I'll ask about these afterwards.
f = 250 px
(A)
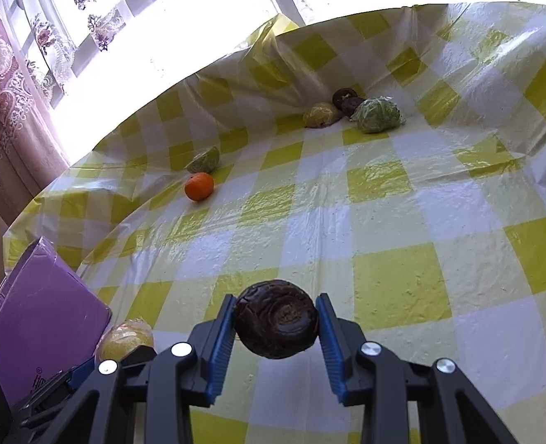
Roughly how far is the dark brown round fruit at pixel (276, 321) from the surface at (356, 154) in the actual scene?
~22.1 centimetres
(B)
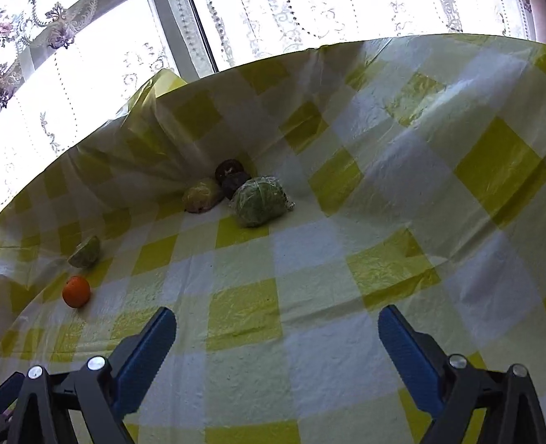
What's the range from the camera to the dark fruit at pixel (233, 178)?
~32.1 centimetres
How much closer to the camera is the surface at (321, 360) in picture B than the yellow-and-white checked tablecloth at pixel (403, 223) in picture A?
3.4 centimetres
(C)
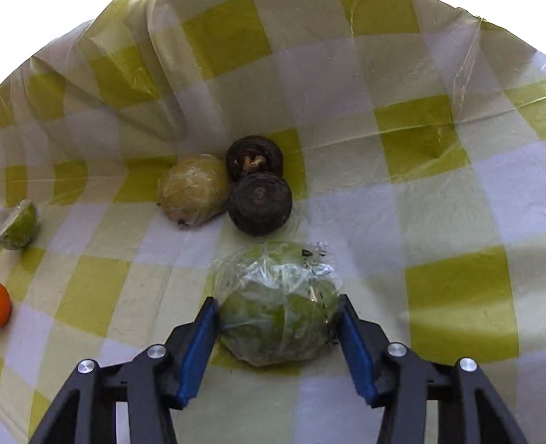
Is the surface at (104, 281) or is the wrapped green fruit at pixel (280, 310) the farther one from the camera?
The surface at (104, 281)
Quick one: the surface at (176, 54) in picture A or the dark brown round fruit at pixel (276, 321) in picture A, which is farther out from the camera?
The surface at (176, 54) in picture A
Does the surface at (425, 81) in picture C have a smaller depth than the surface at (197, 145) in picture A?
Yes
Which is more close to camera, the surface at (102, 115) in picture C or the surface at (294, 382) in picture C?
The surface at (294, 382) in picture C
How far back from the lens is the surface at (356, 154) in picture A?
~26.7 centimetres
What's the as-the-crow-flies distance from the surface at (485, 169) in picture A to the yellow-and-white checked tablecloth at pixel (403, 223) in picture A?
~10.5 centimetres
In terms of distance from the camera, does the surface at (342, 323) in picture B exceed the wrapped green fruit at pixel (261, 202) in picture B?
No
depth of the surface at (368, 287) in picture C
~12.9 centimetres
